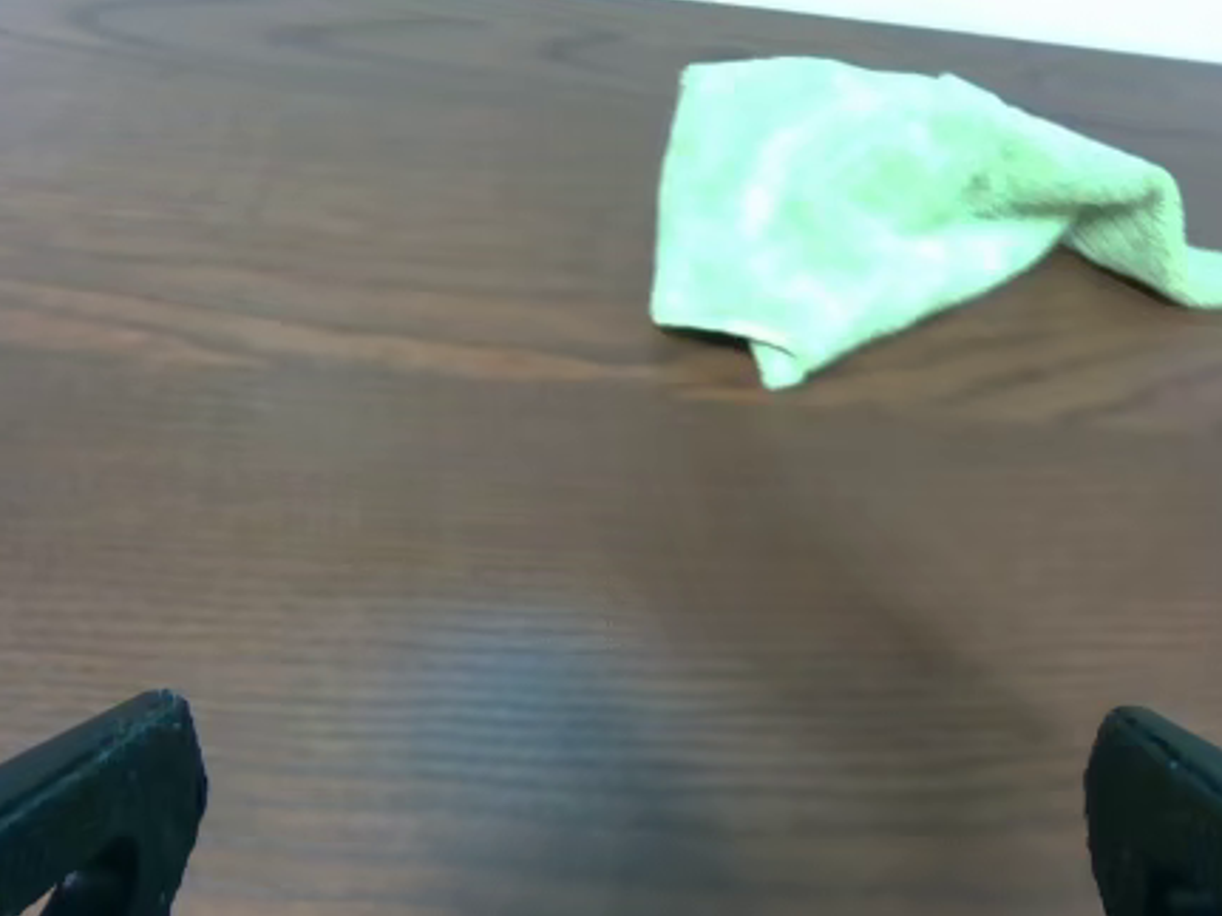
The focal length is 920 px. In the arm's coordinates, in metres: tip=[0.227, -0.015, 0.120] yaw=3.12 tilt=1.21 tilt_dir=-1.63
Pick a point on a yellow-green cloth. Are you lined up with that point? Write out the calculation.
Yellow-green cloth: at (900, 199)
Going straight down, the gripper lands: below the image
Error right in the image ≈ 0.105 m
Error up in the image ≈ 0.261 m
Image right, in the arm's axes = (cos(yaw), sin(yaw)) = (cos(3.12), sin(3.12)) = (-1.000, 0.022)
Image up, in the arm's axes = (-sin(yaw), cos(yaw)) = (-0.022, -1.000)
Move = error right × image right + error up × image up = 0.105 × (-1.000, 0.022) + 0.261 × (-0.022, -1.000) = (-0.111, -0.259) m
New position = tip + move = (0.227, -0.015) + (-0.111, -0.259) = (0.116, -0.274) m
Length of the move = √((-0.111)² + (-0.259)²) = 0.282 m
Lined up (within 0.02 m)? 0.282 ≥ 0.02, so no
